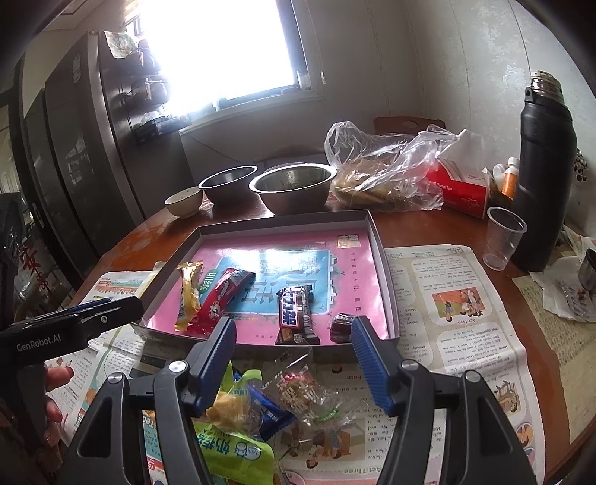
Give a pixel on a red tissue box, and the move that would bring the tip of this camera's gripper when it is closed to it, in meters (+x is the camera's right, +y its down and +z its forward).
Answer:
[462, 190], offset (0.316, -0.170, 0.206)

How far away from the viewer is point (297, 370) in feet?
0.527

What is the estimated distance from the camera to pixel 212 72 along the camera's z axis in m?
0.996

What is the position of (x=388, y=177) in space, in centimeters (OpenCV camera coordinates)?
(14.1, -12.7, 31.3)

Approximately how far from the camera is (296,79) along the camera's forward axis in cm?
104.3

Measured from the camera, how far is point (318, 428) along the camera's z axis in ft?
0.488

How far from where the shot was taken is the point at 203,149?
4.076ft

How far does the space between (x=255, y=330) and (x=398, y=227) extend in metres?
0.279

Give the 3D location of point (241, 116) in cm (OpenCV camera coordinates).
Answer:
(-32.3, -85.7, 113.3)

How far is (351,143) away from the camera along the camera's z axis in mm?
374

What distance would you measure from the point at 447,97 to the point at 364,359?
1309 mm

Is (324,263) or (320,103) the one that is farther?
(320,103)

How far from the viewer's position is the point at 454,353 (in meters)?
0.170

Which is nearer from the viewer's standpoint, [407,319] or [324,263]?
[407,319]

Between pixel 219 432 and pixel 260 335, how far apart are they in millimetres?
113

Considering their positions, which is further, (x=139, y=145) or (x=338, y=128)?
(x=139, y=145)

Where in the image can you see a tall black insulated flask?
(544,172)

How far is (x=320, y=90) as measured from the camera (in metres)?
1.027

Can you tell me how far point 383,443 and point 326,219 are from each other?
309 mm

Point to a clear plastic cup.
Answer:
(503, 239)
